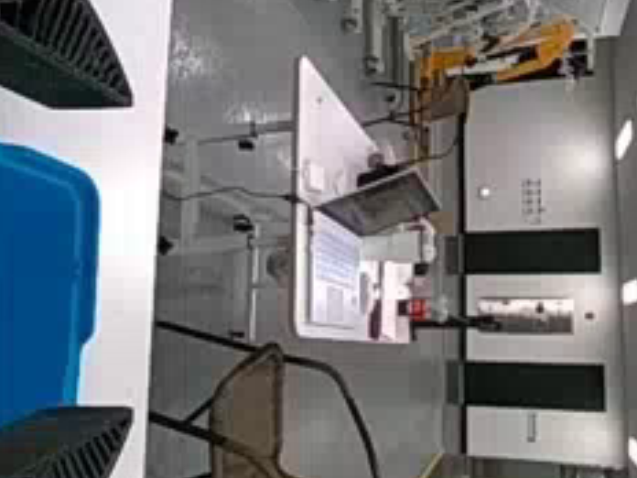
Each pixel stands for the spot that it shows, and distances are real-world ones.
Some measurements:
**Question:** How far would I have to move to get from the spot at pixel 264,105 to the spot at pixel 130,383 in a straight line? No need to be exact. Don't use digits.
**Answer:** two hundred thirty-nine centimetres

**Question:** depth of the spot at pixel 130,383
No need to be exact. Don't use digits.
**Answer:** fifty-nine centimetres

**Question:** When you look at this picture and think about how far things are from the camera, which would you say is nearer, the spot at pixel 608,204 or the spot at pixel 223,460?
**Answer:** the spot at pixel 223,460

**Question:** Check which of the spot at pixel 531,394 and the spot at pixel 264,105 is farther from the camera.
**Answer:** the spot at pixel 531,394

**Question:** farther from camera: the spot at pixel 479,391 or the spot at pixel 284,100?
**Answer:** the spot at pixel 479,391

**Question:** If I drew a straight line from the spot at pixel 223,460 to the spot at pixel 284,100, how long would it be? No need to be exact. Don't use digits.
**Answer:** two hundred seven centimetres

